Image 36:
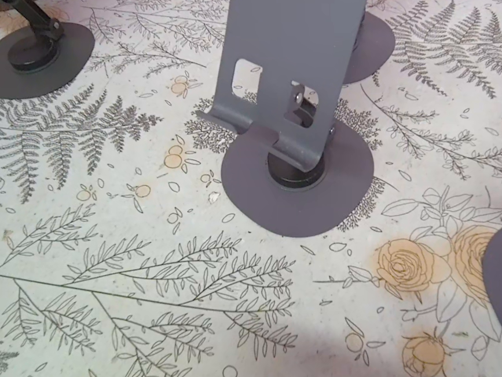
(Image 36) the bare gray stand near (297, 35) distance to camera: 152 mm.
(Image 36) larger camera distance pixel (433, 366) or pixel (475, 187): Pixel (475, 187).
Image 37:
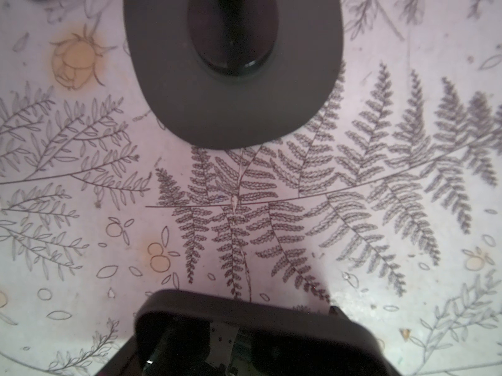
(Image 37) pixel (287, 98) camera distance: 86 mm.
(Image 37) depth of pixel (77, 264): 94 mm.
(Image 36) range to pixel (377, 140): 227 mm.
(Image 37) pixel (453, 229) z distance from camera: 92 mm.
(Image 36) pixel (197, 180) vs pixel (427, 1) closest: Pixel (197, 180).
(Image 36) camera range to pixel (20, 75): 299 mm.
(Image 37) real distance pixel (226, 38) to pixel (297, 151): 47 mm.
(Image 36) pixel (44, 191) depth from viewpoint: 239 mm.
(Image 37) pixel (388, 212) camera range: 91 mm.
